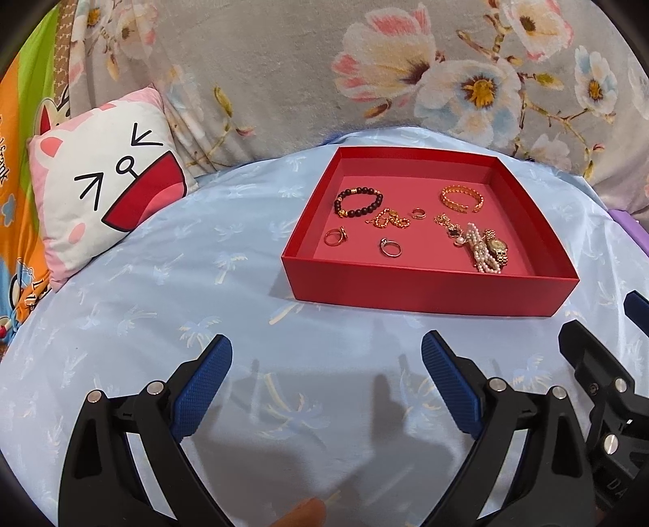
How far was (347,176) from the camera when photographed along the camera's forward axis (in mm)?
363

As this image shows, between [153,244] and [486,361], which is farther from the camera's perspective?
[153,244]

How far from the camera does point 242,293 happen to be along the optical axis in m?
0.217

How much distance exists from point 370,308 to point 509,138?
0.462 meters

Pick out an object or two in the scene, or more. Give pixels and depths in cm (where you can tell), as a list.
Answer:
- gold bangle (463,199)
- dark bead bracelet (359,202)
- red tray (426,290): 16.2 cm
- gold chain (387,219)
- grey floral blanket (304,73): 33.7 cm
- pearl strand (480,249)

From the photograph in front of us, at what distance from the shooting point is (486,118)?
33.1 cm

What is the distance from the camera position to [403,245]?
240mm

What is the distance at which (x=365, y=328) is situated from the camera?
177 millimetres

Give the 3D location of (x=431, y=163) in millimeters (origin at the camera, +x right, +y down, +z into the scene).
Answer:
(155, -143, 317)

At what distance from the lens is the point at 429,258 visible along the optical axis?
224mm

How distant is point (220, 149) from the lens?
0.465 metres

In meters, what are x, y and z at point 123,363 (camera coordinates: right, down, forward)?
(-0.177, 0.088, 0.154)

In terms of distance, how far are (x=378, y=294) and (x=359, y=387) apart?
0.221ft

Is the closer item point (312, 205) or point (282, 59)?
point (312, 205)

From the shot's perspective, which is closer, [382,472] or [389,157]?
[382,472]

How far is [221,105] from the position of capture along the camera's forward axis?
0.389 meters

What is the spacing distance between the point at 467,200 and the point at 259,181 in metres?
0.316

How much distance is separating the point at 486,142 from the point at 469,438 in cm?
48.8
